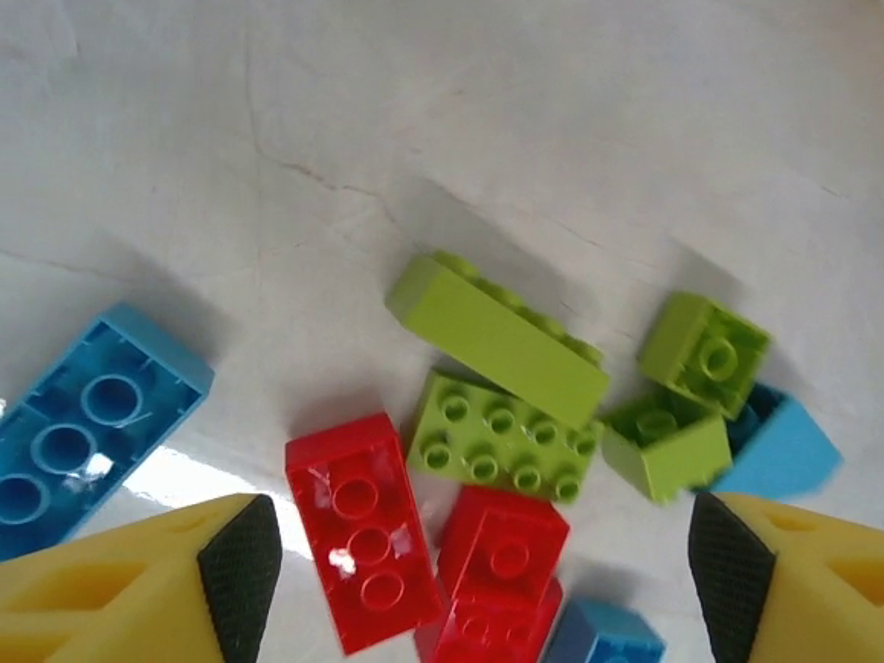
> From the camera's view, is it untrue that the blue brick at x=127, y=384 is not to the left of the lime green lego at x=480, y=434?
Yes.
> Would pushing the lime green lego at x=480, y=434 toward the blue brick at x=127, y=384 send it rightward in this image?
No.
